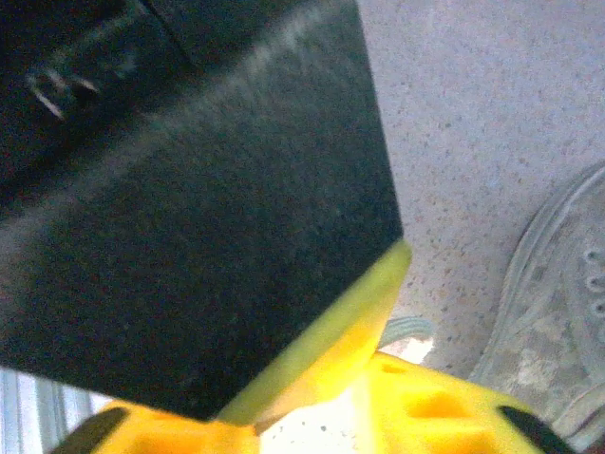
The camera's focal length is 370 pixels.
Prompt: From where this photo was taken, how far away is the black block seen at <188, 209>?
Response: 4.0 cm

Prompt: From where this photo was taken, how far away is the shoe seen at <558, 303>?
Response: 15.9 cm

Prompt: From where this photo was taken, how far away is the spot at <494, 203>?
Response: 25.2 cm

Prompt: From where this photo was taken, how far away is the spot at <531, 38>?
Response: 34.5 cm

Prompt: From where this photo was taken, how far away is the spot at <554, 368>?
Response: 13.9 cm

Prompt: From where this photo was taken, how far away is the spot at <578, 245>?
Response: 17.6 cm

